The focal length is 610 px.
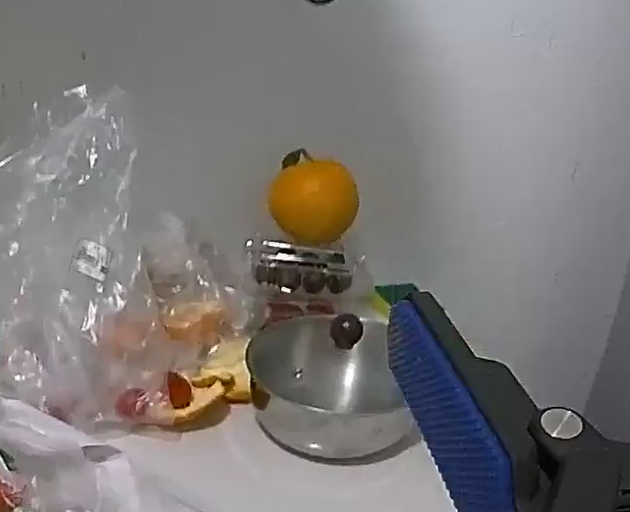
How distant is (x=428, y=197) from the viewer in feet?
2.531

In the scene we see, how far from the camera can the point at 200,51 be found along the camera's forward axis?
681 millimetres

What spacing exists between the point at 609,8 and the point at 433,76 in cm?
28.0

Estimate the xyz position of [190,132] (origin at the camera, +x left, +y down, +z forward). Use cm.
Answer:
(15.1, -15.0, 71.4)

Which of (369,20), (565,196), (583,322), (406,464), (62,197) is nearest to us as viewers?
(62,197)

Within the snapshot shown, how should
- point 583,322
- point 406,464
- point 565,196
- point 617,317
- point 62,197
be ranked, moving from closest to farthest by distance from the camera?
1. point 62,197
2. point 406,464
3. point 617,317
4. point 565,196
5. point 583,322

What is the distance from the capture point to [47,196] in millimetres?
452

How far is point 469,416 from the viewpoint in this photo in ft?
0.307

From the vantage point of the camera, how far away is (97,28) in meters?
0.659

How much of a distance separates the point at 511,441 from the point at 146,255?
548mm

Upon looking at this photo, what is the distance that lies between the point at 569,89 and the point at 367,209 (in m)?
0.318

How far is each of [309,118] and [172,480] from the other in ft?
1.475

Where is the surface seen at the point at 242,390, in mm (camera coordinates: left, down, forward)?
(64, 128, 564)

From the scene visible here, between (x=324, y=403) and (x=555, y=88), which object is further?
(x=555, y=88)

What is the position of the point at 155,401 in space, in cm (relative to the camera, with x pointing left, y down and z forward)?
(13.1, 12.9, 50.2)

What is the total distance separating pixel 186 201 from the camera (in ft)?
2.442

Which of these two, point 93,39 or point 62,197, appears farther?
point 93,39

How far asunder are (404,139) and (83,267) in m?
0.429

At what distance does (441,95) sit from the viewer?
728 millimetres

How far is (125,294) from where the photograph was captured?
497 millimetres

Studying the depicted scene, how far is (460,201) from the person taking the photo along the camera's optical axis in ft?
2.553

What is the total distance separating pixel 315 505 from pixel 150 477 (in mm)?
130

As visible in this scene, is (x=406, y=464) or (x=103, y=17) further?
(x=103, y=17)
